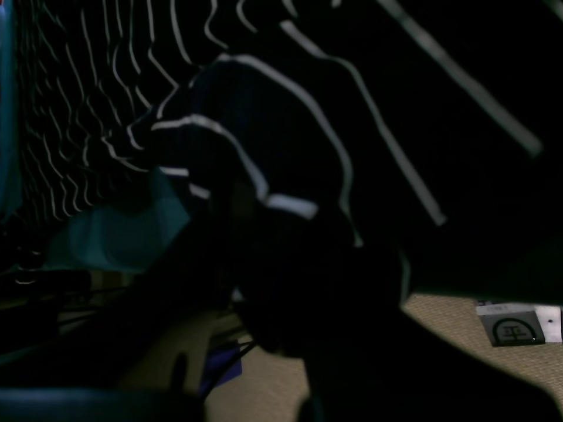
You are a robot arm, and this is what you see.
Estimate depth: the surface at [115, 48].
Approximately 257 millimeters.
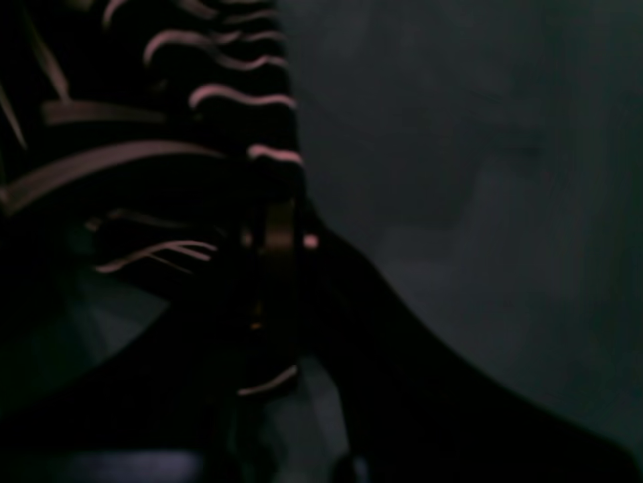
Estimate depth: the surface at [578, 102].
Approximately 191 millimeters.
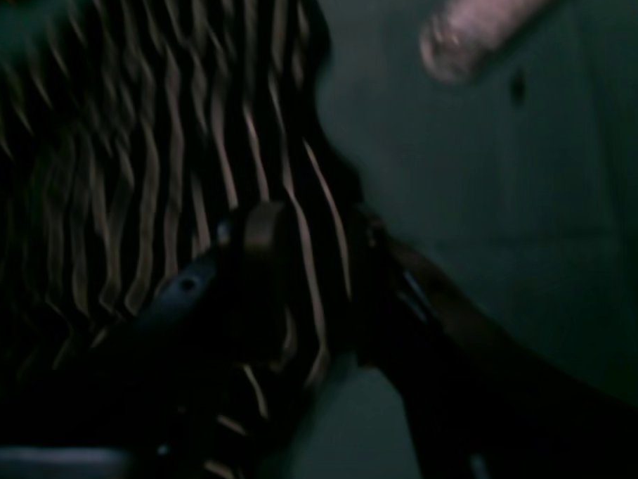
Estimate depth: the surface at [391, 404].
Approximately 254 millimeters.
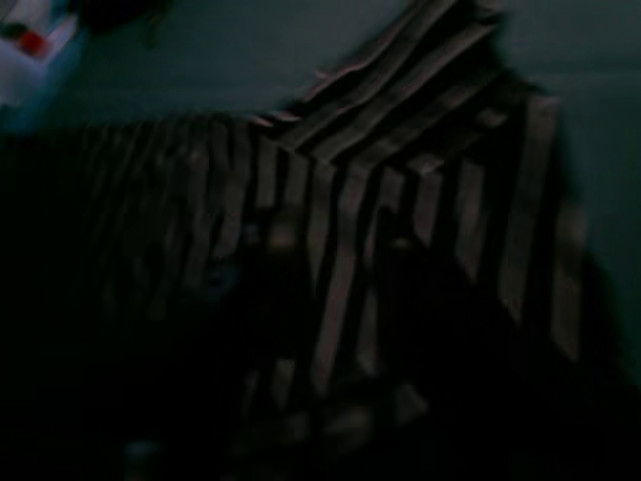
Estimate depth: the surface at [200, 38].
Approximately 378 millimeters.
